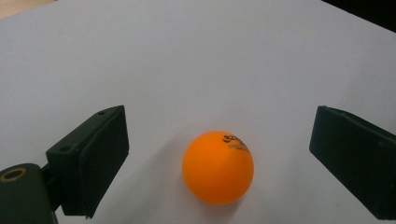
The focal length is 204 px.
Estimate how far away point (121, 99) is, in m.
0.157
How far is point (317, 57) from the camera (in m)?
0.219
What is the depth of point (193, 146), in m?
0.112
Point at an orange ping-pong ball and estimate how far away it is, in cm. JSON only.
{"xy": [216, 167], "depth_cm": 10.2}
